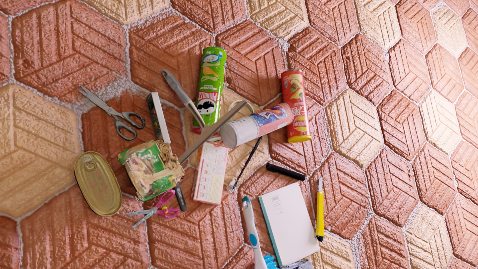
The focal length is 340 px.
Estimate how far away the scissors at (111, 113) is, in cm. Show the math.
Edge pixels: (77, 89), (145, 125)
Real size parallel to the image plane ≈ 18.3 cm
Size in the image = √((145 − 77)² + (125 − 89)²) = 77 px
Distance = focal length × real size ÷ size in the image = 340 × 18.3 ÷ 77 = 80.8 cm
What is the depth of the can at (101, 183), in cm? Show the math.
Edge pixels: (83, 152), (113, 214)
Real size parallel to the image plane ≈ 15.1 cm
Size in the image = √((113 − 83)² + (214 − 152)²) = 69 px
Distance = focal length × real size ÷ size in the image = 340 × 15.1 ÷ 69 = 74.4 cm
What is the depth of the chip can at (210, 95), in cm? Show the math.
Edge pixels: (213, 46), (200, 133)
Real size parallel to the image plane ≈ 23.7 cm
Size in the image = √((213 − 200)² + (133 − 46)²) = 88 px
Distance = focal length × real size ÷ size in the image = 340 × 23.7 ÷ 88 = 91.6 cm
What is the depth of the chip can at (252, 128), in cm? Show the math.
Edge pixels: (221, 139), (291, 110)
Real size parallel to the image plane ≈ 20.9 cm
Size in the image = √((291 − 221)² + (139 − 110)²) = 76 px
Distance = focal length × real size ÷ size in the image = 340 × 20.9 ÷ 76 = 93.5 cm
